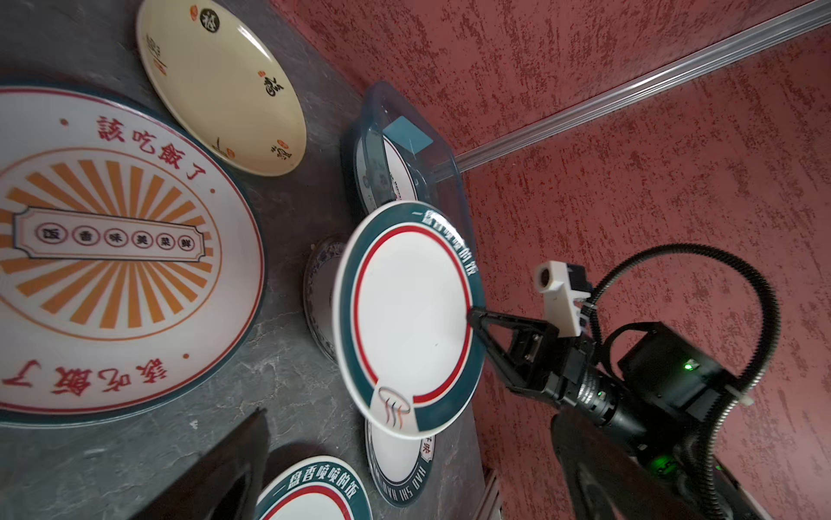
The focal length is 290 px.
wrist view, how much up or down to line the jaws with the small cream-yellow plate at (220,82), in centimeters? Count down as positive.
-10
find the forward offset of the teal-rimmed plate at (408,280) from the fingertips along the gripper's pointing direction
Give it in centimeters.
16
After going 60 cm forward, am I still short of the small cream-yellow plate at (220,82)?
no
In image terms, is the small cream-yellow plate at (220,82) left of the end effector?
yes
